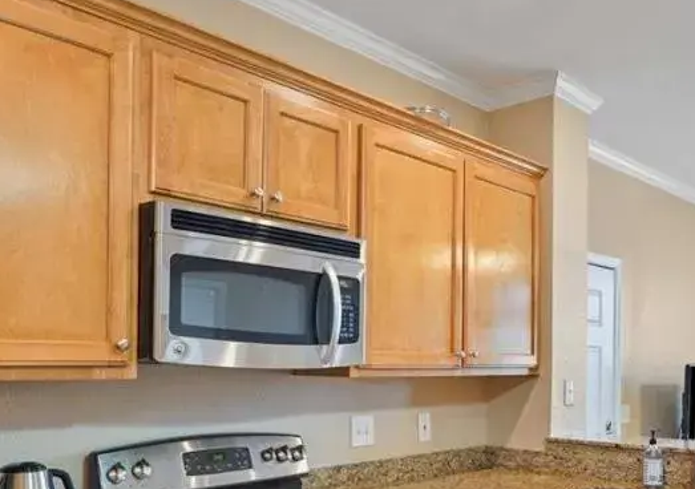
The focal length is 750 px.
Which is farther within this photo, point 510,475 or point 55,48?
point 510,475

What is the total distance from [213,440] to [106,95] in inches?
41.1

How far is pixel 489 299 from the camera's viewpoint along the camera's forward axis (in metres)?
3.05

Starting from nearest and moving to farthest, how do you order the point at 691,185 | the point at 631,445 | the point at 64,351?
the point at 64,351, the point at 631,445, the point at 691,185

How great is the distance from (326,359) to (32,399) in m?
0.82

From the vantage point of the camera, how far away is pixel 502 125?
361 centimetres

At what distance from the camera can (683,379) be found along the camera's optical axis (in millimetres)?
5192

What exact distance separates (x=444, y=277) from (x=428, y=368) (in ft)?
1.20

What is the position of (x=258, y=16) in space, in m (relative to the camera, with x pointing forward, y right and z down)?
(2.79, -0.29, -0.76)

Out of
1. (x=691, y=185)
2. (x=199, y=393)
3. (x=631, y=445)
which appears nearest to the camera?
(x=199, y=393)

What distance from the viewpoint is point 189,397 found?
7.84 feet

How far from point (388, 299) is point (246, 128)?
0.77 m

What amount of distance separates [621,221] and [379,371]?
9.06ft

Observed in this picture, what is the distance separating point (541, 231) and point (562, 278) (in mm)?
235

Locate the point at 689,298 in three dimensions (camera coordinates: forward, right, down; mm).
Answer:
(5459, 2610, 414)

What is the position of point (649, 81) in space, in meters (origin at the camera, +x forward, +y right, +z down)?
(3.43, 1.38, -0.72)

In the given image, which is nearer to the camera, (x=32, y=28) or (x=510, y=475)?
(x=32, y=28)

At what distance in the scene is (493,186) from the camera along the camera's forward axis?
3131mm

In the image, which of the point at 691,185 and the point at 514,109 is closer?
the point at 514,109

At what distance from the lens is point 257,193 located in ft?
7.46

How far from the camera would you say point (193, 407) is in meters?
2.39

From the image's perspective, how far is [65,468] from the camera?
6.81 feet

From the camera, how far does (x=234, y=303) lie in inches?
84.6
